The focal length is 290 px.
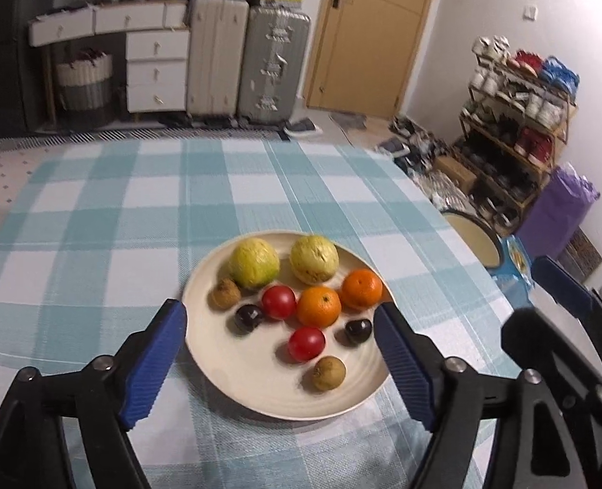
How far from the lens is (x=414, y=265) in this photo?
1.203 ft

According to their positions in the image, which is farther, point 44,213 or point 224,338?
point 44,213

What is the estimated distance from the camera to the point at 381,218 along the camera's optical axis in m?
0.429

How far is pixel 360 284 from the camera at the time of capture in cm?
27.5

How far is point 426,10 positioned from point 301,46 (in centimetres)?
139.7

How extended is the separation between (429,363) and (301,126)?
5.673 feet

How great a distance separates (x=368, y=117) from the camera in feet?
7.573

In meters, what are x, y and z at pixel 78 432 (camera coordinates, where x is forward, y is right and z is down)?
(0.140, -0.165, 0.150)

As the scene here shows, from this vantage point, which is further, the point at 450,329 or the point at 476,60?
the point at 476,60

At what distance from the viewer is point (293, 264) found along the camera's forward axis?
0.930 ft

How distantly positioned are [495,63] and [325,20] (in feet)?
4.004

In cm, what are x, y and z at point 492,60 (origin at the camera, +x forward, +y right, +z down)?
(118.3, 114.1, -102.6)

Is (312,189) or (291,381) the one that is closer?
(291,381)

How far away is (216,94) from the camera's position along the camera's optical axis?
4.719 ft

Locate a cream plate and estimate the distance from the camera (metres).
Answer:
[239, 384], 0.207 metres

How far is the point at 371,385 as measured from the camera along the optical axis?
0.220m

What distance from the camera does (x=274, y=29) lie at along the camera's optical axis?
1243 millimetres

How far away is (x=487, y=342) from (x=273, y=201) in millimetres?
341

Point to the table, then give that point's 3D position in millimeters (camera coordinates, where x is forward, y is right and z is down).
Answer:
[106,232], at (291, -228, -11)

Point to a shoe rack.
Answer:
(522, 117)
